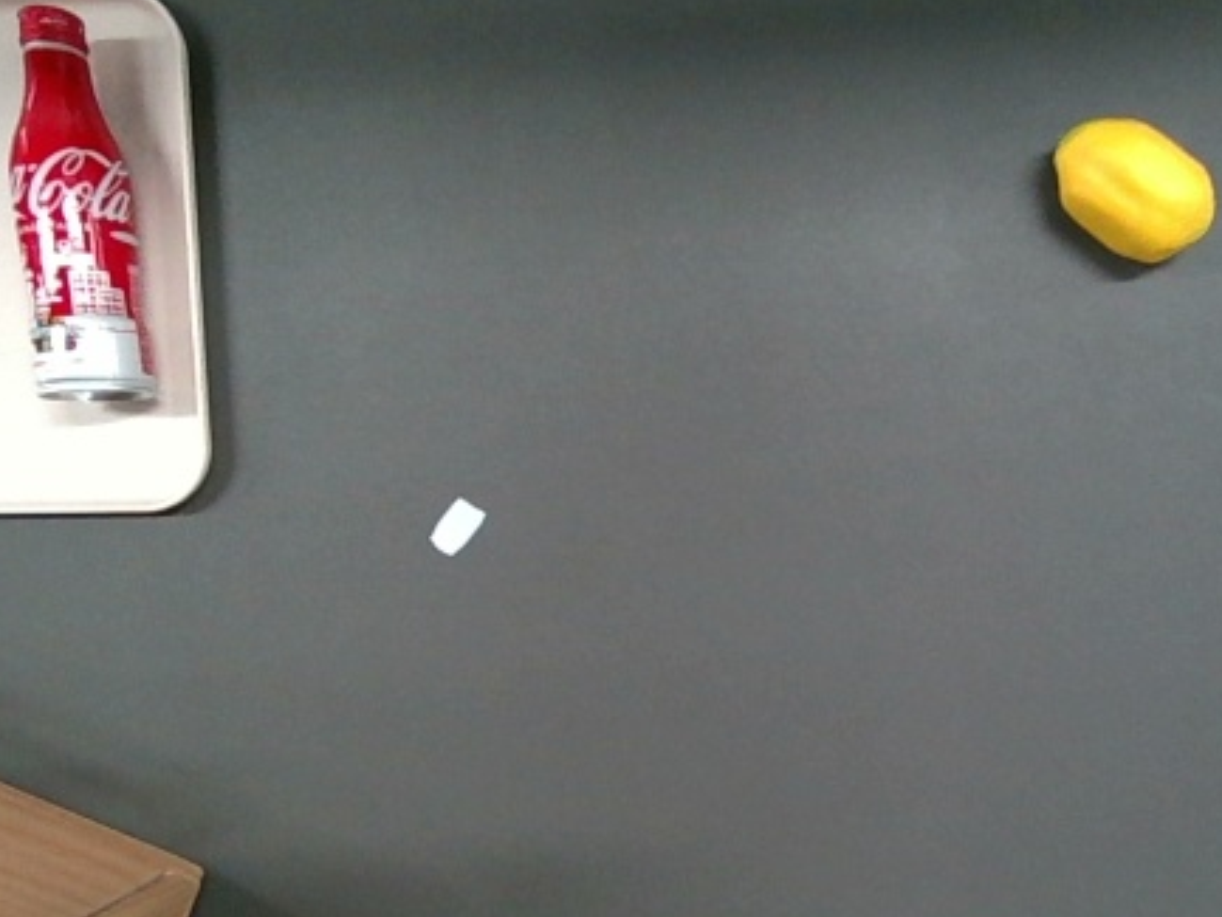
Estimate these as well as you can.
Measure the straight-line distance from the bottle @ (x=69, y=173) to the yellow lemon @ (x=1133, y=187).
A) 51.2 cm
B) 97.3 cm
A
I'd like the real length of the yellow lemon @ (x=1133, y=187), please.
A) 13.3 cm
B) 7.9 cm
B
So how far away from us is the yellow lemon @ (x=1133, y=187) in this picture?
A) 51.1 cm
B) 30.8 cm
A
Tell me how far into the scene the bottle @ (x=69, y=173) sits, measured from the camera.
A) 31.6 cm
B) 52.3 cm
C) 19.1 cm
B
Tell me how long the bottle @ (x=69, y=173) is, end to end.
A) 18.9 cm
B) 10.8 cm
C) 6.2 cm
A
